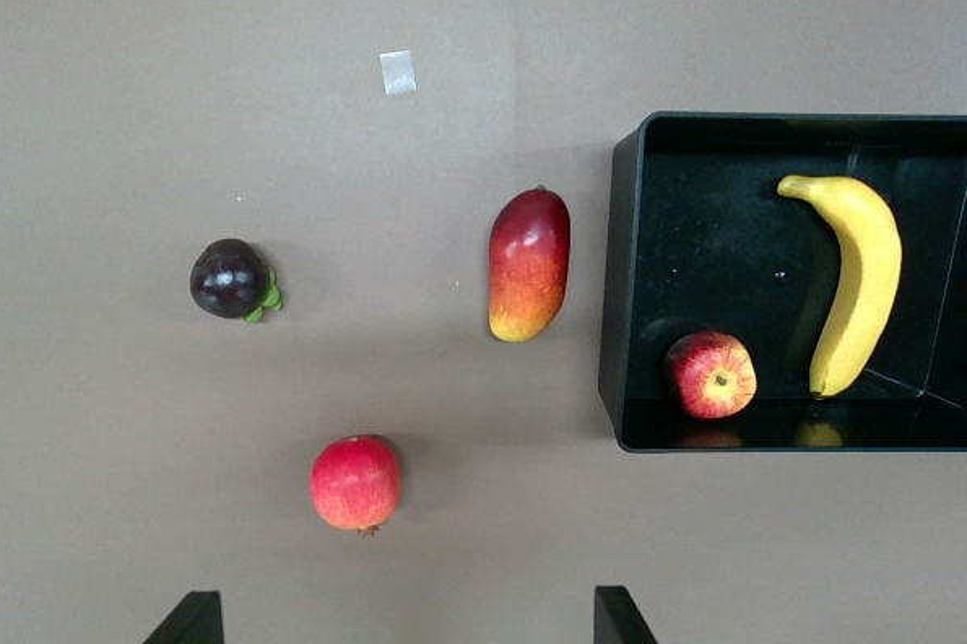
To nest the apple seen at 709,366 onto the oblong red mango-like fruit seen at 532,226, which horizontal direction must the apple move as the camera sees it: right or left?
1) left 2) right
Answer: 1) left
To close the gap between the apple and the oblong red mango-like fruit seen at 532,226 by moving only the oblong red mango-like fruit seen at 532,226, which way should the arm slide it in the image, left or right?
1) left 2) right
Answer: 2) right
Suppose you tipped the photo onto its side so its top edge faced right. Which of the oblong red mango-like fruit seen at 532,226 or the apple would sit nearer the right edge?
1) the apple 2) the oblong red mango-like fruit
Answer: 2) the oblong red mango-like fruit
